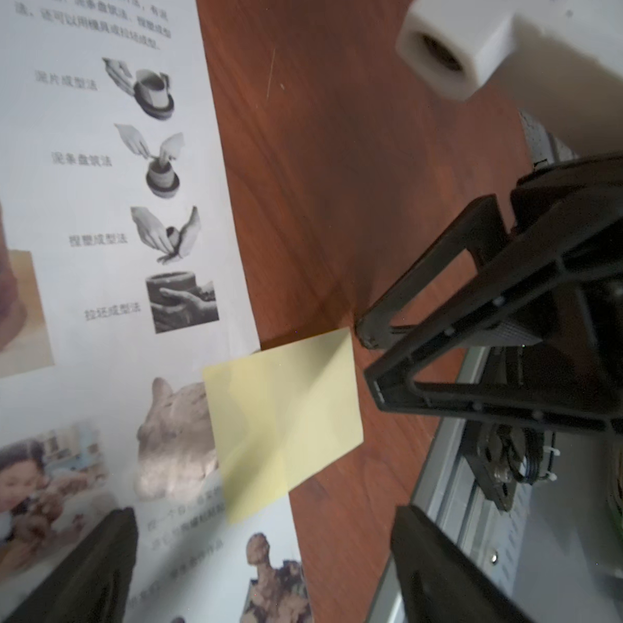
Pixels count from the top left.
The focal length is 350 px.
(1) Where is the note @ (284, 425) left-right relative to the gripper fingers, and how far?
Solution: right by 0.5 centimetres
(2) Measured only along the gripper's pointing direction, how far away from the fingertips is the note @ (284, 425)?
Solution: 3.8 centimetres
